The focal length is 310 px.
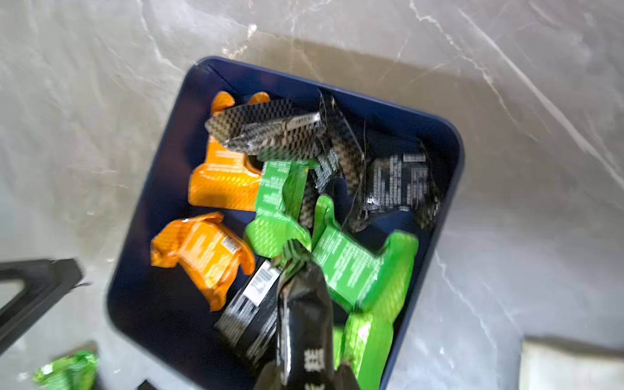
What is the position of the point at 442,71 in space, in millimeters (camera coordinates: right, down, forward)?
(93, -82, 229)

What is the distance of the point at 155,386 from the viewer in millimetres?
247

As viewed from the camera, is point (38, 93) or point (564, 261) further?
point (38, 93)

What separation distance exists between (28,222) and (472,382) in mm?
419

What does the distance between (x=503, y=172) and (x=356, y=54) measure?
5.23 inches

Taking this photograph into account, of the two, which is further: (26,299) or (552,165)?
(552,165)

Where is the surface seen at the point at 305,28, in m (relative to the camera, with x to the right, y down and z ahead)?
(-0.006, -0.128, 0.261)

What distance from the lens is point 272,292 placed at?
216mm

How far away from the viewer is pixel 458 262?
0.21m

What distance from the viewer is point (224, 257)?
0.739 ft

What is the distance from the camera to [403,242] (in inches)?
7.64

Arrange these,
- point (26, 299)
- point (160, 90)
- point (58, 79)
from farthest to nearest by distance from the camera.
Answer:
point (58, 79) > point (160, 90) > point (26, 299)

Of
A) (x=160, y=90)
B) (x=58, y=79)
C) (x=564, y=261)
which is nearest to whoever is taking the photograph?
(x=564, y=261)

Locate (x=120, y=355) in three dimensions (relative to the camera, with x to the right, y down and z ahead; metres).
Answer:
(-0.168, 0.132, 0.259)

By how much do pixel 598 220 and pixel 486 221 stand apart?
6.1cm

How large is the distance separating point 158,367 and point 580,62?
37.3 centimetres

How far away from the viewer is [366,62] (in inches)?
9.59

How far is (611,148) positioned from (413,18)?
151 millimetres

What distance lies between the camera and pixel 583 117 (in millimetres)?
204

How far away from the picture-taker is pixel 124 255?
20.9cm

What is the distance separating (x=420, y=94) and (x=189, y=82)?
16.6cm

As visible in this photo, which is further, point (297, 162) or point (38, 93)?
point (38, 93)

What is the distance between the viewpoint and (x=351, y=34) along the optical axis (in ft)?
0.82
